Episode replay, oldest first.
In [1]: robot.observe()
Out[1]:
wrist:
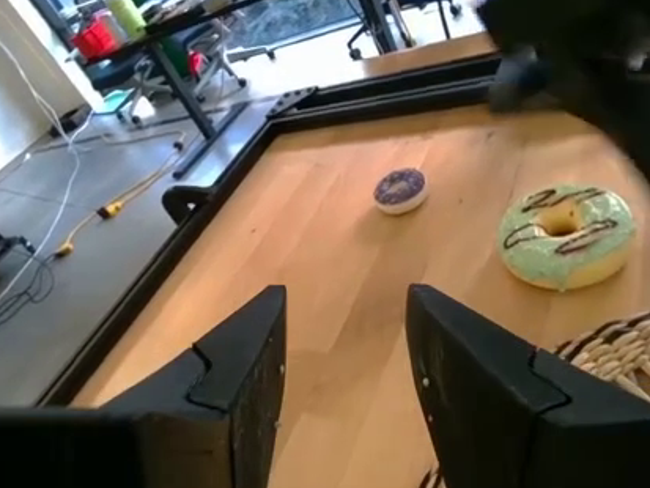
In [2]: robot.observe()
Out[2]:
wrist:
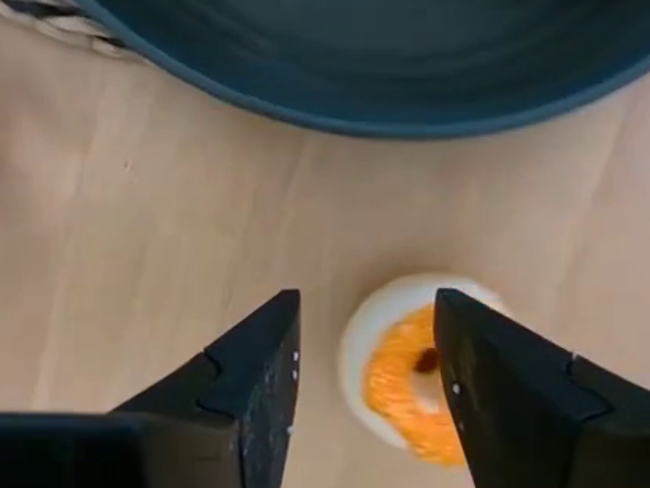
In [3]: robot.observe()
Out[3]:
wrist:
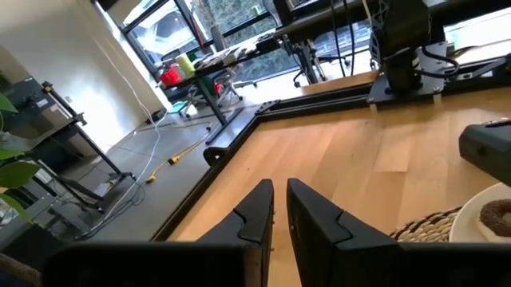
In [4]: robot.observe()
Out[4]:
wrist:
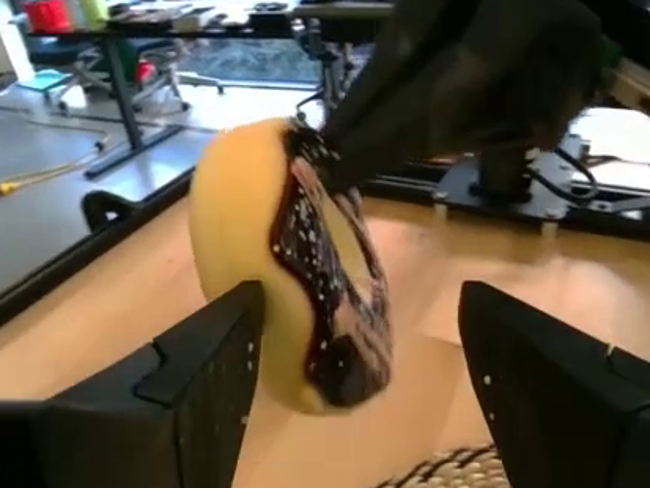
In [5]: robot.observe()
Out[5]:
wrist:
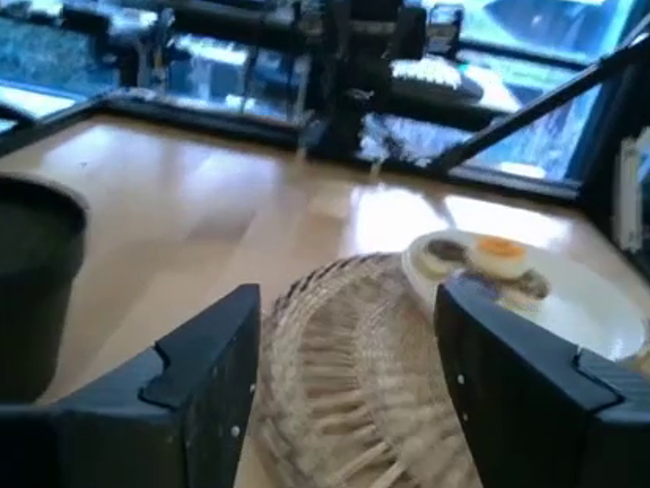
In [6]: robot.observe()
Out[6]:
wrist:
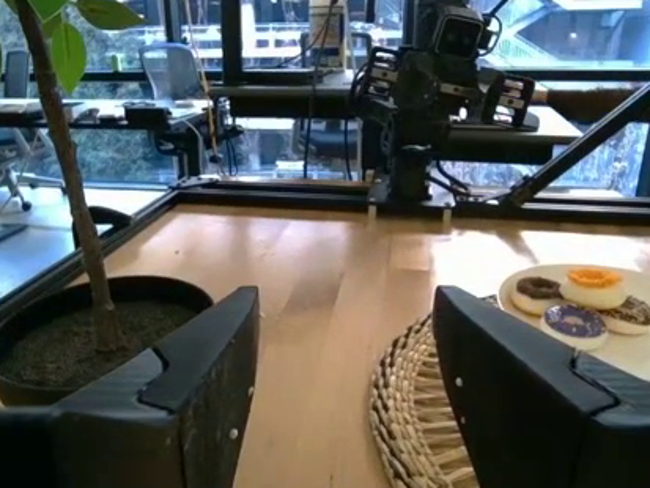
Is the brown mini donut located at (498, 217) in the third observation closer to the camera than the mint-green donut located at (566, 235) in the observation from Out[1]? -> Yes
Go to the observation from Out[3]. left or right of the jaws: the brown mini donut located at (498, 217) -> Right
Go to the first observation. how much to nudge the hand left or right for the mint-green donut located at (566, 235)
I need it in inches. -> 6 inches to the right
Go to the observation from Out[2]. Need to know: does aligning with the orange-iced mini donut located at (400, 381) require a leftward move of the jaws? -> No
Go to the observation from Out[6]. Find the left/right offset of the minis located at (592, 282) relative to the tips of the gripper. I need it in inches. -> 9 inches to the right
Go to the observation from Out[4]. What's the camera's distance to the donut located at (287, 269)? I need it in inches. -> Approx. 5 inches
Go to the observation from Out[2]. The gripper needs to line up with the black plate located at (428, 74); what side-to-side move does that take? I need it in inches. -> 1 inch to the right
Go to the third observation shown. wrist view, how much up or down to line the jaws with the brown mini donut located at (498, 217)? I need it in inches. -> 3 inches down
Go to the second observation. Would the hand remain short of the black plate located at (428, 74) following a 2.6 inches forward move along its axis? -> No
